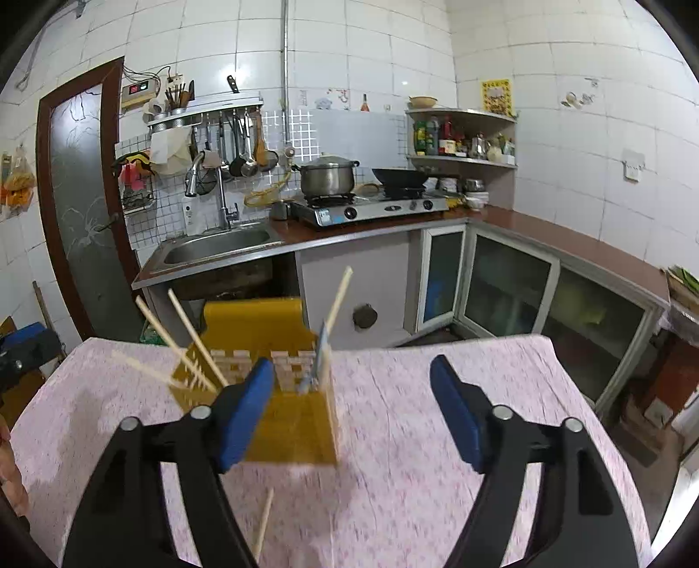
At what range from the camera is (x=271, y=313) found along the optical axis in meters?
0.247

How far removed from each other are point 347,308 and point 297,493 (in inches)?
40.36

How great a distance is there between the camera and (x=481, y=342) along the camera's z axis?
1.362 ft

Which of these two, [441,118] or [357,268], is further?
[441,118]

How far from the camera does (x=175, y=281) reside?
852 millimetres

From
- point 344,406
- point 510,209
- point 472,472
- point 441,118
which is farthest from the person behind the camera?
point 510,209

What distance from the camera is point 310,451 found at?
23.3 centimetres

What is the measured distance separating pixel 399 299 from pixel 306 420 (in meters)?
1.206

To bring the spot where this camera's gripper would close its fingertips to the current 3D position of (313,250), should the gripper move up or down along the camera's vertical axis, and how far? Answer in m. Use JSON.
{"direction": "up", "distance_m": 0.177}

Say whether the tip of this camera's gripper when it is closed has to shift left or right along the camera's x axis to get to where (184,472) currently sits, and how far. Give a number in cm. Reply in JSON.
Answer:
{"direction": "left", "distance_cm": 4.3}

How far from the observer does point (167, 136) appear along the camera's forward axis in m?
0.852

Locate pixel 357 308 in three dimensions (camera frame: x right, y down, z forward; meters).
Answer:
(0.033, 0.103, 1.267)

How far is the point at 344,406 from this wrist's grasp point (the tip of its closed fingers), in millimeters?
227

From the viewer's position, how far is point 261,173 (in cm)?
125.9

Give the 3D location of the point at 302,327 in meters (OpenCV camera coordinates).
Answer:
(-0.047, 0.040, 0.255)

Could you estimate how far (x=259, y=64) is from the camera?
1004mm

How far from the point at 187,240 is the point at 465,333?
157.3 centimetres

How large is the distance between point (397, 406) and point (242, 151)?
1.268 meters

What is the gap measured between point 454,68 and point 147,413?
252.8 cm

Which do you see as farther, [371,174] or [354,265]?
[371,174]

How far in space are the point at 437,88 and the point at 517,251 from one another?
1376mm

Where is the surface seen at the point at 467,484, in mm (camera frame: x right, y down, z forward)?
(122, 207, 205)

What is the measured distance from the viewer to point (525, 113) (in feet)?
3.860

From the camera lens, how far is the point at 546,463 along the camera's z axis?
5.5 centimetres

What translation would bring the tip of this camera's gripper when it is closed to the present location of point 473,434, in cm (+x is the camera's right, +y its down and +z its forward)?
(3.5, 0.7, -6.4)

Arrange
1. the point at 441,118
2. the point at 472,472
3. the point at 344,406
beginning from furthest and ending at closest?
the point at 441,118 → the point at 344,406 → the point at 472,472

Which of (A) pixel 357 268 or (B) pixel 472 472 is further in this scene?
(A) pixel 357 268
